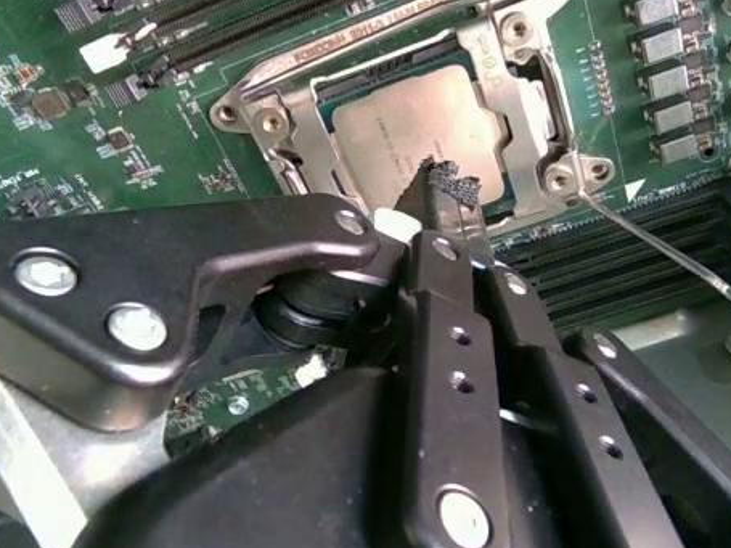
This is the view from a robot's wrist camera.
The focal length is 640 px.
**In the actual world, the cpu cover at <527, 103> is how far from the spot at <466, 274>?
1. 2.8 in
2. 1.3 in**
1

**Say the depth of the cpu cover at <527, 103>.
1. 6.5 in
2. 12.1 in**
1

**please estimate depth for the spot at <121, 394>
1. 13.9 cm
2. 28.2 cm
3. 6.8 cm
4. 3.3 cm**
3

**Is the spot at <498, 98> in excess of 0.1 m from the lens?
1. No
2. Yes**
2

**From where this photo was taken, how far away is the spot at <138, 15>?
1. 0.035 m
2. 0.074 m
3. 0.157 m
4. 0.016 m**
3

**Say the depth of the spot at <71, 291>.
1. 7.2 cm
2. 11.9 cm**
1

